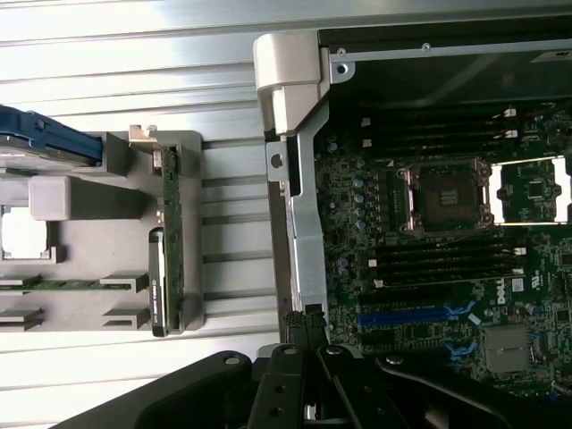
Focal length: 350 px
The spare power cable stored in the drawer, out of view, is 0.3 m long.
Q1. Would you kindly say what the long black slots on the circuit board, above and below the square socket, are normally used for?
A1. Holding memory modules

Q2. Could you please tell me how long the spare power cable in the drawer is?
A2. The spare power cable is 0.3 m long.

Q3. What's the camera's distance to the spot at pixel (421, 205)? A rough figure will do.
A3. The spot at pixel (421, 205) appears at a camera distance of 35 centimeters.

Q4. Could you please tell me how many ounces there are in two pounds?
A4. 32 ounces

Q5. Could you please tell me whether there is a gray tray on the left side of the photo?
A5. Yes, there is

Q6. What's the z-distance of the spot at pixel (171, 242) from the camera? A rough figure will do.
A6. Looking through the camera, the spot at pixel (171, 242) is about 30 centimeters away.

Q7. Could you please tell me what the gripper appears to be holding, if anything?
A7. Nothing

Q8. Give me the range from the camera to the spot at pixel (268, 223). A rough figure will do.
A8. Seen from the camera, the spot at pixel (268, 223) lies at a depth of 37 centimeters.

